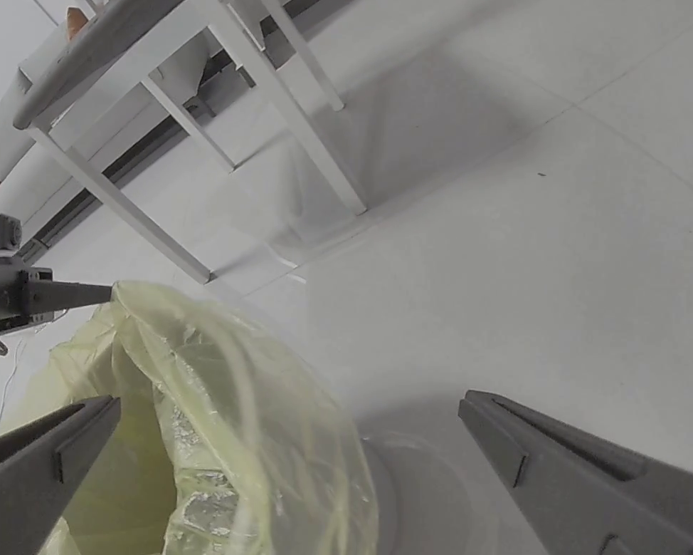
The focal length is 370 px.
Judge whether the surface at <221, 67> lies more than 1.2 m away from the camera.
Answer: yes
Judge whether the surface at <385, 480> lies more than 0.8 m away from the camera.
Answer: no
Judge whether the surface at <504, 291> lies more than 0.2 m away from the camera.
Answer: yes
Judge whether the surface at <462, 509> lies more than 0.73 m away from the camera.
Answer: no
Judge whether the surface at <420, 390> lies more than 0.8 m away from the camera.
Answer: no
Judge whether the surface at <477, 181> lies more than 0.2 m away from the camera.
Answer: yes
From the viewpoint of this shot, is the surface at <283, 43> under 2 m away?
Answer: yes
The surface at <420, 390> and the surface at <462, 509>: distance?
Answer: ~0.123 m
